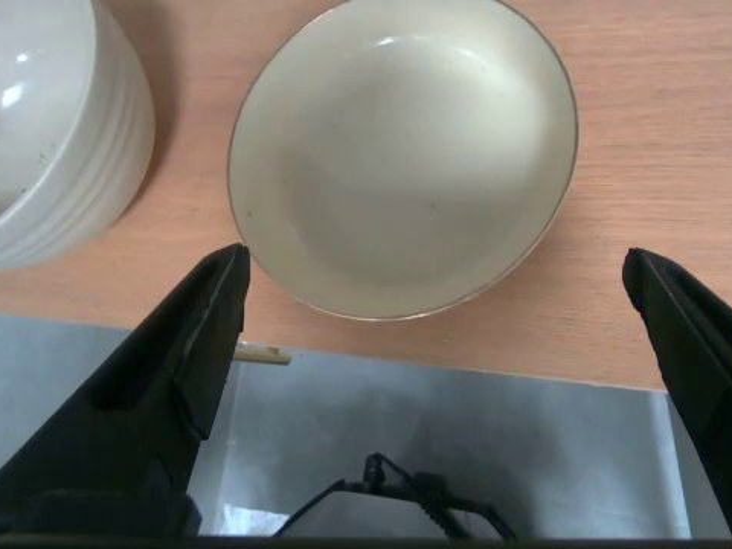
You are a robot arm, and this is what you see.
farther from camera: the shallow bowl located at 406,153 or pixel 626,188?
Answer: Farther: the shallow bowl located at 406,153
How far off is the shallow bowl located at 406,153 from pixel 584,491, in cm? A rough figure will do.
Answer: 86 centimetres or so.
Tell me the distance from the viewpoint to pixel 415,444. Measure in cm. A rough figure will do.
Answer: 99 centimetres.
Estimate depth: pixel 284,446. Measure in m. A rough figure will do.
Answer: I'd say 1.07 metres.
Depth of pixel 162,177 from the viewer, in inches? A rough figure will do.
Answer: Maybe 12 inches.
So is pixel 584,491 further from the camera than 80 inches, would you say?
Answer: no
